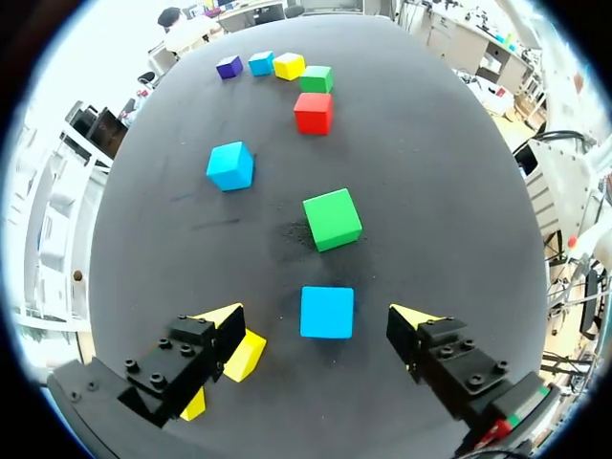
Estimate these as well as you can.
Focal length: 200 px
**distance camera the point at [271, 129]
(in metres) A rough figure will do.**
Looks like 0.19 metres.

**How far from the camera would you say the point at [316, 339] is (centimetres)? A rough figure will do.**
I'd say 13 centimetres.

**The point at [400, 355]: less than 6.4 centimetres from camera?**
No.

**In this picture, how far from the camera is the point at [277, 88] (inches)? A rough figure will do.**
Close to 8 inches.

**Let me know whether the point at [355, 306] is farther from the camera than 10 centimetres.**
Yes.

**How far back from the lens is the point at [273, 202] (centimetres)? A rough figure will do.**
Roughly 16 centimetres.

